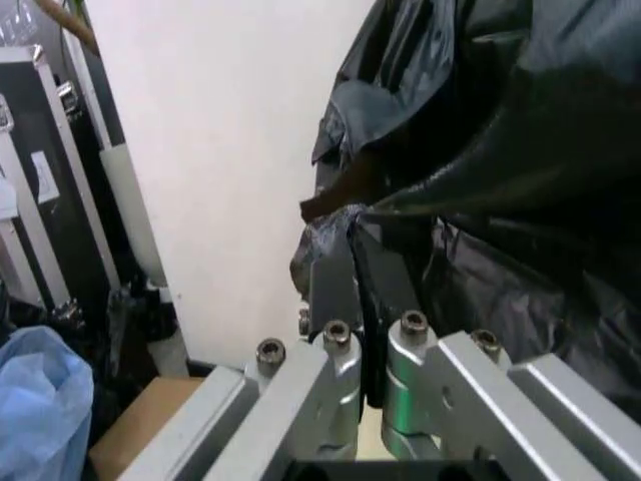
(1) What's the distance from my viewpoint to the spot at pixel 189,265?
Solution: approximately 742 mm
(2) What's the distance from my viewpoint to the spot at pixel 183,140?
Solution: approximately 626 mm
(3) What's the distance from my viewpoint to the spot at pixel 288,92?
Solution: approximately 485 mm
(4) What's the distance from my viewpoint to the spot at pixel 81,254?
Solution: approximately 1018 mm
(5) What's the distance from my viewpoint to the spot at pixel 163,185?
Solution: approximately 703 mm
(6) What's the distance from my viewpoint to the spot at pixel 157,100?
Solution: approximately 628 mm
